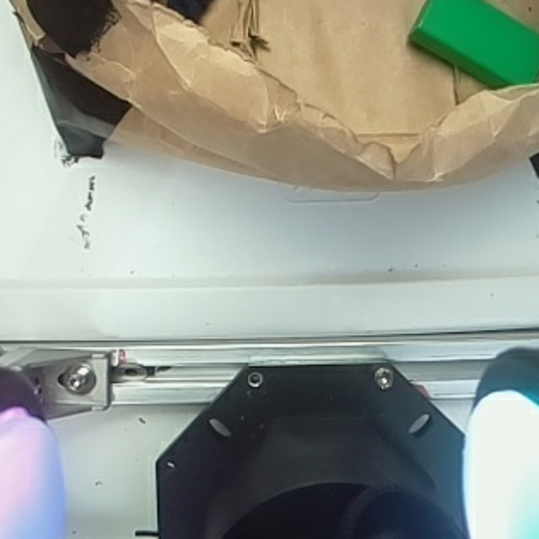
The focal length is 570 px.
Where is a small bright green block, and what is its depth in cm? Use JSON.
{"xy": [469, 33], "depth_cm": 25.9}
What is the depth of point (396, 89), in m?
0.277
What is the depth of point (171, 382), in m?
0.271
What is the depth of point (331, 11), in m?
0.281
